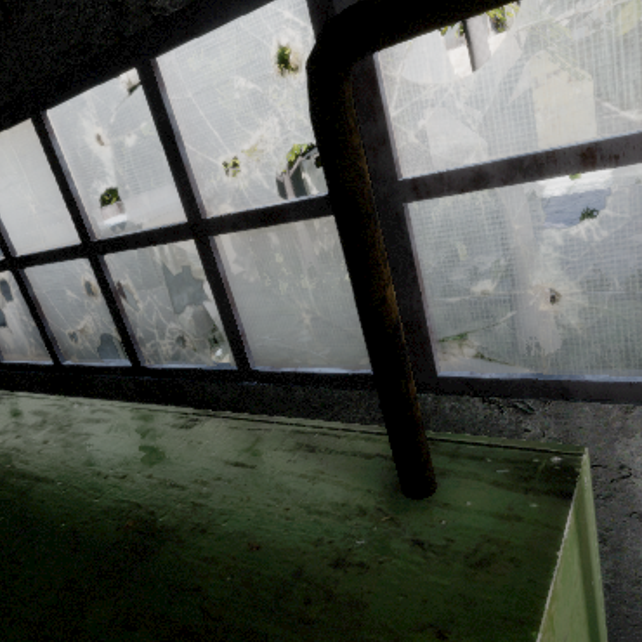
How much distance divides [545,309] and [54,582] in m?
8.54

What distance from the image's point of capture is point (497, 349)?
9755 millimetres

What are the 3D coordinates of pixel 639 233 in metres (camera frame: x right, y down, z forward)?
(7.24, -1.98, 13.43)

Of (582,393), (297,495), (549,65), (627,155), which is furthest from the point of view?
(549,65)

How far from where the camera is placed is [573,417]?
307 cm

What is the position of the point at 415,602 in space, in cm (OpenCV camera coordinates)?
(26, 81, 159)

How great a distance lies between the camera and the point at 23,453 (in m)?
3.15

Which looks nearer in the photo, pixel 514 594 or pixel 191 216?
pixel 514 594

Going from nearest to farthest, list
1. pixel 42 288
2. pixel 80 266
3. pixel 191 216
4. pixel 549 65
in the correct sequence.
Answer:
pixel 191 216, pixel 80 266, pixel 42 288, pixel 549 65

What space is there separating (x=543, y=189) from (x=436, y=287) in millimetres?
8996

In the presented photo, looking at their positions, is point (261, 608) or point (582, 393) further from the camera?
point (582, 393)

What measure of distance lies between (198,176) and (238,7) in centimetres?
111

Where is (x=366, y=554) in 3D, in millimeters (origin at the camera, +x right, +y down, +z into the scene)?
(144, 763, 1806)

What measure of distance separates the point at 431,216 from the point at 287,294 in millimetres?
6725

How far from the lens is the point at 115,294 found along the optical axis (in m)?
4.72

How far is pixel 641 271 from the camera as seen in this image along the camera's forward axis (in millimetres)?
10443

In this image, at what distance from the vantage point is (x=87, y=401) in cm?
367

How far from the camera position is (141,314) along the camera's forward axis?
12.7 meters

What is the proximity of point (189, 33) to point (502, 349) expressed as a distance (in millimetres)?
7807

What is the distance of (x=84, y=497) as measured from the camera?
2.54 meters

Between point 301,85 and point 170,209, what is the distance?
6446 millimetres

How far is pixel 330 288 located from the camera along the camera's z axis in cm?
1476

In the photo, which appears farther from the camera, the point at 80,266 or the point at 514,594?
the point at 80,266
